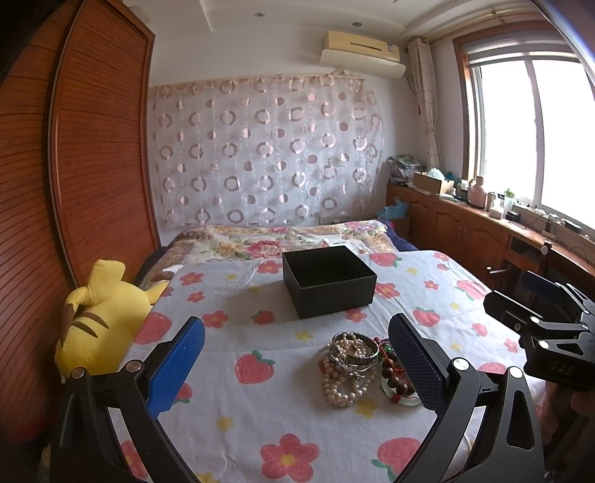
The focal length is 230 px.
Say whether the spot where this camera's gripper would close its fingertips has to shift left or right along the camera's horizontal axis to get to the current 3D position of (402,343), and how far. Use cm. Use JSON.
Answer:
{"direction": "right", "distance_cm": 4.8}

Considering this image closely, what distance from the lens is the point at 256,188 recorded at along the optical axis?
209.0 centimetres

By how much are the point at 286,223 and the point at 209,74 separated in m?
1.736

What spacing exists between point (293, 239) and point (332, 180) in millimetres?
1074

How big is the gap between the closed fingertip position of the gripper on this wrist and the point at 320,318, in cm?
22.1

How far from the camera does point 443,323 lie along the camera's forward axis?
305mm

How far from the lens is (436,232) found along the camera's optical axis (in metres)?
1.589

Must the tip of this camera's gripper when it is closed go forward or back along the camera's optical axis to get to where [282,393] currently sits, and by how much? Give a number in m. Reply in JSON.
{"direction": "forward", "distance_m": 0.090}

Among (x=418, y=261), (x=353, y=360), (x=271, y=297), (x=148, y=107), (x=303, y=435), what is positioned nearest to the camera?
(x=303, y=435)

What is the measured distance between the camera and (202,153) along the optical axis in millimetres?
1859

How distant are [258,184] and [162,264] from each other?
133.7cm

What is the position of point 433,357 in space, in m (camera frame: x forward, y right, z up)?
(0.067, 0.050, -0.039)

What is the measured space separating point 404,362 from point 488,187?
1.923m

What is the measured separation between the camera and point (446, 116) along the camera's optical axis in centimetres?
157.7

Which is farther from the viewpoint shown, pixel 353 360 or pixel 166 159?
pixel 166 159

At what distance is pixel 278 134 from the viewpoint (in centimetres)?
191.2

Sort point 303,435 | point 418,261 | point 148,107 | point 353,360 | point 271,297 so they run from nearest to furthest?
1. point 303,435
2. point 353,360
3. point 271,297
4. point 418,261
5. point 148,107

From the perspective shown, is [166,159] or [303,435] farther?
[166,159]

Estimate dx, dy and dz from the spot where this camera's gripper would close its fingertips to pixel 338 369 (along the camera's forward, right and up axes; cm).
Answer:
(10.2, 4.7, -9.7)

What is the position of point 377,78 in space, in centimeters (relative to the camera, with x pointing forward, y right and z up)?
(176.8, 83.7, 182.3)

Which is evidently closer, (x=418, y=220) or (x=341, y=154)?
(x=418, y=220)

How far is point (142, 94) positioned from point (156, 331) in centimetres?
129.0

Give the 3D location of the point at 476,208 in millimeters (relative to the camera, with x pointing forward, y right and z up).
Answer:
(1286, 1330, 328)

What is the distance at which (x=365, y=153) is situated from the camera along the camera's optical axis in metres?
2.075

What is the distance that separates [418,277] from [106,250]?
3.547ft

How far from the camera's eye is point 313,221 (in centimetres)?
231.9

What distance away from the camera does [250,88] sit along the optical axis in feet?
5.528
